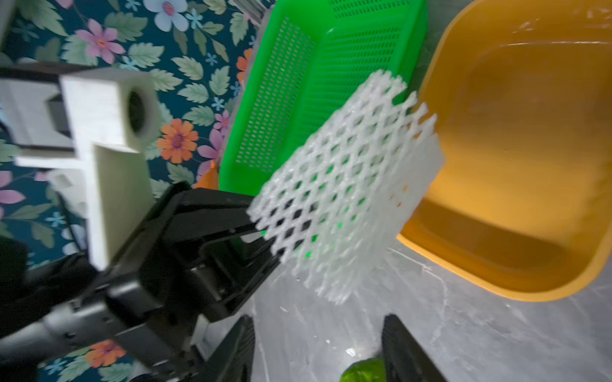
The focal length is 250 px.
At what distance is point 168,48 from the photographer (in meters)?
0.572

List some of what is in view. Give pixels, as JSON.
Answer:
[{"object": "net", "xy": [343, 186]}]

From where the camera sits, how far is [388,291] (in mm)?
300

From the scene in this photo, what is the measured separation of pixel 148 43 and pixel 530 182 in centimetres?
70.3

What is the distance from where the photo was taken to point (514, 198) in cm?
23.9

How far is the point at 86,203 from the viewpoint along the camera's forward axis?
0.113m

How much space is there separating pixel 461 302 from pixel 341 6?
0.437m

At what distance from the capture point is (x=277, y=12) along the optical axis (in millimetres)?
408

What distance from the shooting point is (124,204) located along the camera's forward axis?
0.127m

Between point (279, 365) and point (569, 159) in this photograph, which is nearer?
point (569, 159)

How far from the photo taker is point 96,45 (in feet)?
1.603

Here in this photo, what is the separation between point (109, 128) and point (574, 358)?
1.134 ft

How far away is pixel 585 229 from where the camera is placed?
20.2 centimetres

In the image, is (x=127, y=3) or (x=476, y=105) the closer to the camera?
(x=476, y=105)

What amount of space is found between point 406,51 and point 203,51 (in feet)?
1.816

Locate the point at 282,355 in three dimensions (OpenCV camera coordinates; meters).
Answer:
(-0.034, 0.234, 0.383)

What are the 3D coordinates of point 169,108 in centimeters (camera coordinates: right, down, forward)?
(-33.0, -18.8, 60.4)

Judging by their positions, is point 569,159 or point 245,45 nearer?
point 569,159
